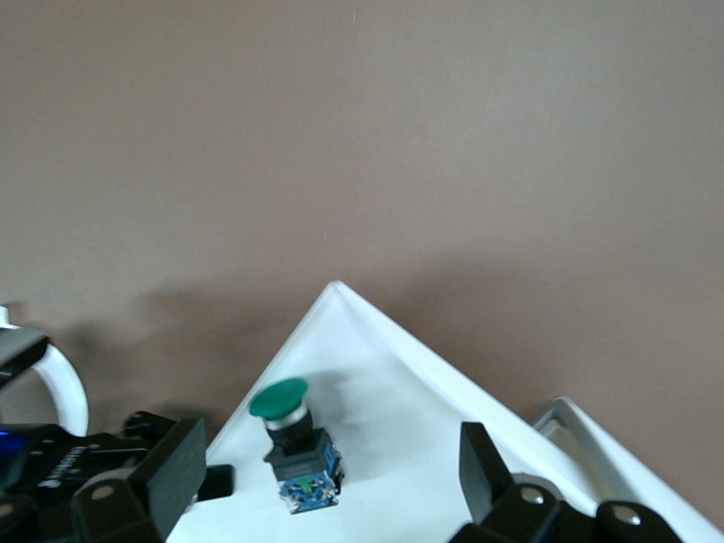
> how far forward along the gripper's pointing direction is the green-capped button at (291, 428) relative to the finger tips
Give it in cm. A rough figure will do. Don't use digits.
nine centimetres
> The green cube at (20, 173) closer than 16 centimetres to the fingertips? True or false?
green cube not found
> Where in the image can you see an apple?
can't see any apple
